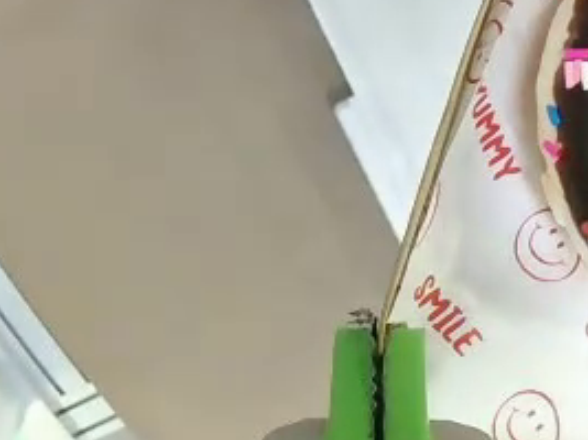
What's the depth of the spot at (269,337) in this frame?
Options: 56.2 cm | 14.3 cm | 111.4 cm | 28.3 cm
56.2 cm
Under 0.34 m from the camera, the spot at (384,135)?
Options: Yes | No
No
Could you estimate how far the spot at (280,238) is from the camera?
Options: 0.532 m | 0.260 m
0.532 m
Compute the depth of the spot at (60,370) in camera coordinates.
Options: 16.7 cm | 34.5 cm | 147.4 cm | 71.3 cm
71.3 cm
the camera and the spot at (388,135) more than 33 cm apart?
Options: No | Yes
Yes
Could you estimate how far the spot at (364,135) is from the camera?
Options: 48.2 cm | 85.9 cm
48.2 cm
